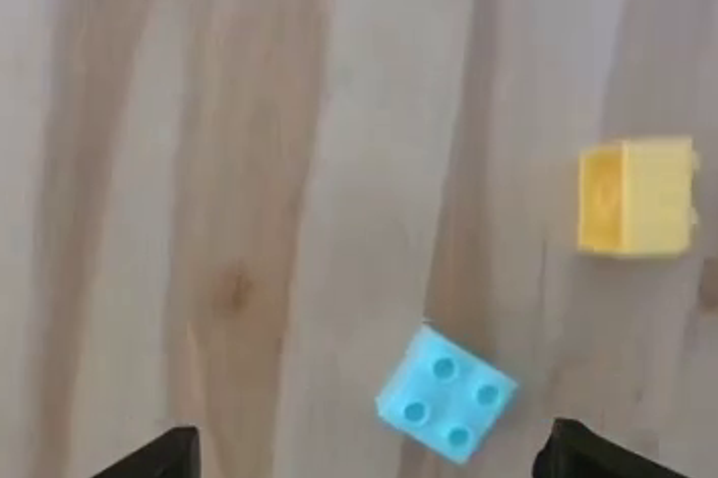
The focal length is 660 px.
Prompt: If the picture were gradually cropped from its left side, which of the yellow block at 637,192 or the light-blue block at 446,395 would survive longer?
Response: The yellow block.

Prompt: In a left-right mirrored copy of the photo, which side of the yellow block at 637,192 is the light-blue block at 446,395 on, right or left?
Response: Right.

